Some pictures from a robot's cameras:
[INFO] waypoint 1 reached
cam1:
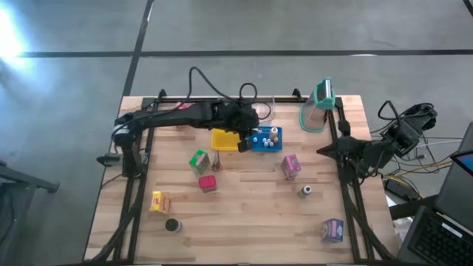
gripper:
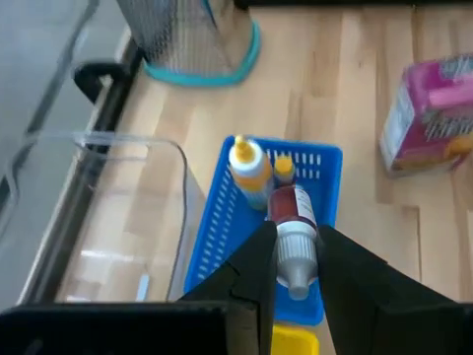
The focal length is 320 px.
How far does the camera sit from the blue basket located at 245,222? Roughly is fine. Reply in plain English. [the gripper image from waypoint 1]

Measured from the camera, the blue basket located at 245,222 is 33 centimetres away.

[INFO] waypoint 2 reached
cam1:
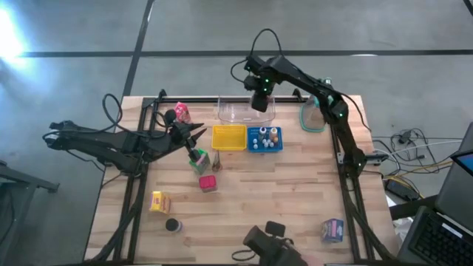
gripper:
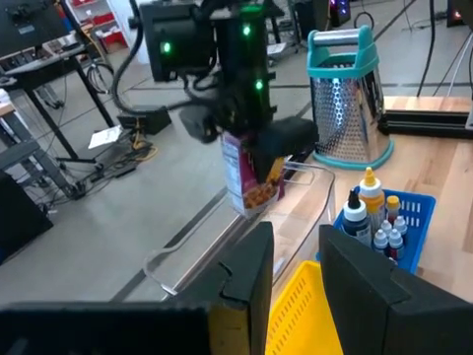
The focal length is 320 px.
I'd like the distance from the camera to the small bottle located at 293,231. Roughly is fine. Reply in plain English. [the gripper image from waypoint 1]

The distance between the lens and the small bottle located at 293,231 is 10 centimetres.

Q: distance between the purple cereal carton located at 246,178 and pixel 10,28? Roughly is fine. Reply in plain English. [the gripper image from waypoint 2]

distance from the purple cereal carton located at 246,178 to pixel 10,28 is roughly 263 centimetres

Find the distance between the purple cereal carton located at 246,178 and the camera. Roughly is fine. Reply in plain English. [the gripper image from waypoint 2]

The distance from the camera to the purple cereal carton located at 246,178 comes out to 41 centimetres.

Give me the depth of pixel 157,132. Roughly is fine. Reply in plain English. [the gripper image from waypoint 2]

The estimated depth of pixel 157,132 from the camera is 340 centimetres.

